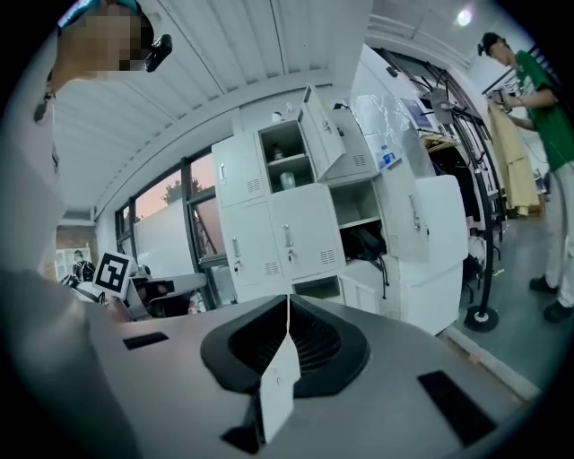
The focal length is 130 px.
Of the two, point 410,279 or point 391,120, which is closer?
point 410,279

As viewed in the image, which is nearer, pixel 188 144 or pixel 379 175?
pixel 379 175

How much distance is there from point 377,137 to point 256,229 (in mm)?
868

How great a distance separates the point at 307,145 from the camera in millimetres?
666

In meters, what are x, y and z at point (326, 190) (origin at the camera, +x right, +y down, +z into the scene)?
(0.198, -0.194, 0.651)

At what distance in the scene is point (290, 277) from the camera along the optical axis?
0.664m

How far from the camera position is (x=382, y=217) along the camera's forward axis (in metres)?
0.614

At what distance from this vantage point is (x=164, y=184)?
166.3cm

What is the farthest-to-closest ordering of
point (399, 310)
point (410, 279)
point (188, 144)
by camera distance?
point (188, 144)
point (399, 310)
point (410, 279)

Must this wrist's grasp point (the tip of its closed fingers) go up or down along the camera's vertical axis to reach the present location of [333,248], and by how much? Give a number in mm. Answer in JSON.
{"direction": "down", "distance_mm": 43}

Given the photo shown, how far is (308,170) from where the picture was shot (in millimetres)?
926

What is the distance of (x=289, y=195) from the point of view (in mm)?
673

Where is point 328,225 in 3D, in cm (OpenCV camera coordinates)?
(20.1, -1.8, 64.6)

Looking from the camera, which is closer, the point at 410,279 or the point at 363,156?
the point at 410,279

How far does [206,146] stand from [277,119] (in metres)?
1.429

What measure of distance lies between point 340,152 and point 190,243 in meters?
1.776

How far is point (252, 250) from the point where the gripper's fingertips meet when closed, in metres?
0.613

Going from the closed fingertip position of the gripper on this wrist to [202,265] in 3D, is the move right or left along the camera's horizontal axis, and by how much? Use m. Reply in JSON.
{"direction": "left", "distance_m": 1.034}

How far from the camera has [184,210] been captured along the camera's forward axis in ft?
4.881

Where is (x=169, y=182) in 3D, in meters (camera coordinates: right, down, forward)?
(-1.808, -0.720, 1.644)

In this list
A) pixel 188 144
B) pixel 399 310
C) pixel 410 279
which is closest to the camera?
pixel 410 279

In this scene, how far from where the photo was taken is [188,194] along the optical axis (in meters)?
1.543

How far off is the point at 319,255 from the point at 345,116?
0.832m

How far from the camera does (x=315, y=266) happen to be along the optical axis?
25.56 inches

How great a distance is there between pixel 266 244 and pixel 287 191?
0.949ft

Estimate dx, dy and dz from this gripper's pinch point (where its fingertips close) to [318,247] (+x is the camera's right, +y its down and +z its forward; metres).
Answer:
(0.160, 0.039, 0.542)

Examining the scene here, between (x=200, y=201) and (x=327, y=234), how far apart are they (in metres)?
1.617
